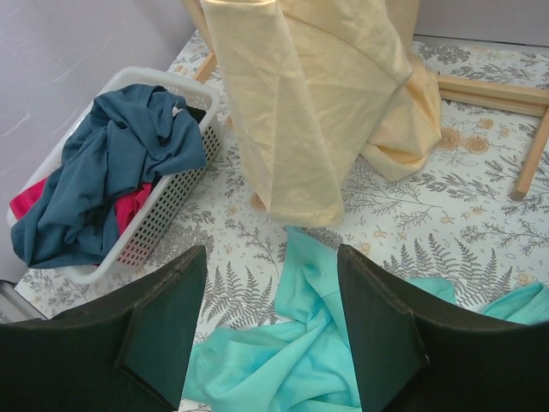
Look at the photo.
Q: Swinging the camera left or right would put the basket @ <140, 238> farther from the centre of view. Which is it?
(1) right (2) left
A: (1)
Q: Is a right pan the correct fix for the basket @ <140, 238> being off-centre?
(1) no (2) yes
A: (1)
